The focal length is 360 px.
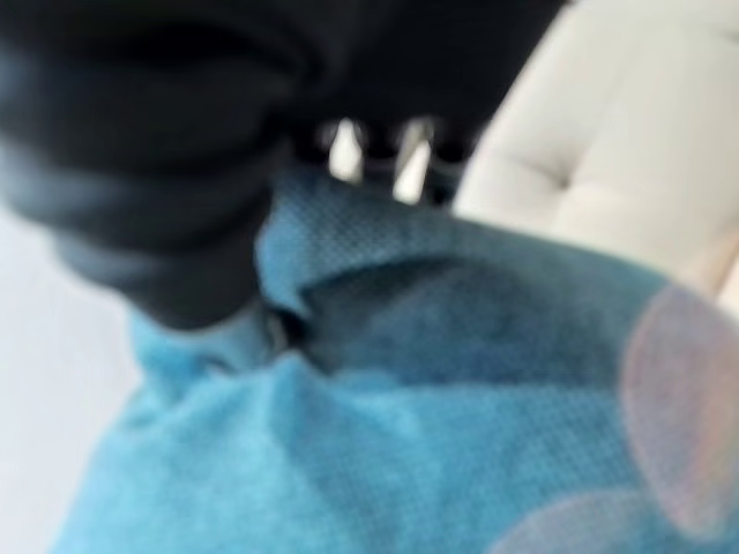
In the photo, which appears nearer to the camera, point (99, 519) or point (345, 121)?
point (345, 121)

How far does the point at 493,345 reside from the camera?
0.090 m

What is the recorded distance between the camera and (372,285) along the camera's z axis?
9.9 cm

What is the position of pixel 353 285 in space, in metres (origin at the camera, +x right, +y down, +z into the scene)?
(0.001, -0.002, 0.100)

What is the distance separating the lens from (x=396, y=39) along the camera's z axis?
2.61 inches

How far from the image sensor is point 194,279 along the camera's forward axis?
72 mm

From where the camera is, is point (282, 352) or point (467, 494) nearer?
point (467, 494)

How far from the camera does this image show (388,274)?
99 mm

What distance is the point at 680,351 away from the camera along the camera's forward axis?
0.328ft

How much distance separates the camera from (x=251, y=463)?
101 millimetres

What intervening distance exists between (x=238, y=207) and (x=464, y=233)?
0.063 meters

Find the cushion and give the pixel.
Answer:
(404,404)

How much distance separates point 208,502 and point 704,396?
5.39 inches

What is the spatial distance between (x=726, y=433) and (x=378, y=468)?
0.299ft

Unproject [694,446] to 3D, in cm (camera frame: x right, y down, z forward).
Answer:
(8.6, 3.8, 9.1)

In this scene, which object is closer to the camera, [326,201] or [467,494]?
[467,494]

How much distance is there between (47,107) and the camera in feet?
0.148

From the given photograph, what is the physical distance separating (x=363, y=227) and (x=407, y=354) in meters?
0.039
